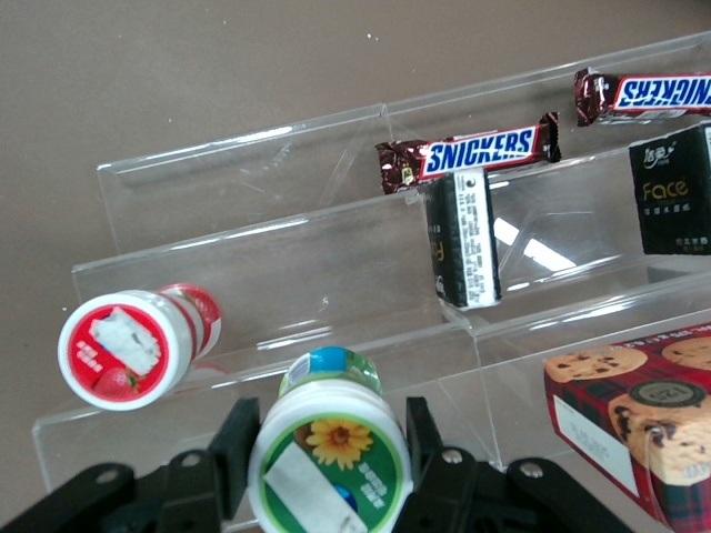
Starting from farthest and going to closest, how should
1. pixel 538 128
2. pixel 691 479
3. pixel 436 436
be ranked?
1. pixel 538 128
2. pixel 691 479
3. pixel 436 436

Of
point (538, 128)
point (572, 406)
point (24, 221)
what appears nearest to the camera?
point (572, 406)

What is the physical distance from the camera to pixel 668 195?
0.839 feet

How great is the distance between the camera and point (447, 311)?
273 millimetres

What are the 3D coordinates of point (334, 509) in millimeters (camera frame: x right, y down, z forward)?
(-8, 77, 135)

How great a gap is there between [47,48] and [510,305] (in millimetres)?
445

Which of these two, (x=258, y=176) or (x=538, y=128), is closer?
(x=538, y=128)

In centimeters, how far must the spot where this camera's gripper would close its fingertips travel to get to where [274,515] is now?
3.7

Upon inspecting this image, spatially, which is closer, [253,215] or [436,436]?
[436,436]

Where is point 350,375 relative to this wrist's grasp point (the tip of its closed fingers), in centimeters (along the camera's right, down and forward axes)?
(0.6, -1.0, 1.5)

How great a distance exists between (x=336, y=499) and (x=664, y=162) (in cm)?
26.1

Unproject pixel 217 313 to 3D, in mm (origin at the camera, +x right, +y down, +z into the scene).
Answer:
(-92, 30, 275)

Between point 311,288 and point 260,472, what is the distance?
0.777 feet

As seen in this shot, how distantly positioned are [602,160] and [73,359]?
0.403 m

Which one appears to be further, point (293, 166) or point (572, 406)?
point (293, 166)

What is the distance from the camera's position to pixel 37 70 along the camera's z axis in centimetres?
35.2

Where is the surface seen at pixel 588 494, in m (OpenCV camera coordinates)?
(0.049, 0.049, 0.091)

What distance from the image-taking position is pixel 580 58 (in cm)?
37.4

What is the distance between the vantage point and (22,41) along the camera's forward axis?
13.83 inches

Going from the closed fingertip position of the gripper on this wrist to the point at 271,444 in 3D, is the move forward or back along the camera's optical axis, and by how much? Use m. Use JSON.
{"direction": "back", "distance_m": 0.020}

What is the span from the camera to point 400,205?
0.367 m

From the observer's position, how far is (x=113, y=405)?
0.195m

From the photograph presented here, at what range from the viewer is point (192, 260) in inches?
14.22

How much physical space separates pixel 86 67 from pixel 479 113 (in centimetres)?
33.5

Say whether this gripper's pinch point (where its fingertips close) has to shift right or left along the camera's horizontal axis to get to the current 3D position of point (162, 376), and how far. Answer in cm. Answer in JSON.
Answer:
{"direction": "left", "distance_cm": 8.1}

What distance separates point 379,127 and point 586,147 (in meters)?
0.179

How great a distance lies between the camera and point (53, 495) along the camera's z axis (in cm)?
9.4
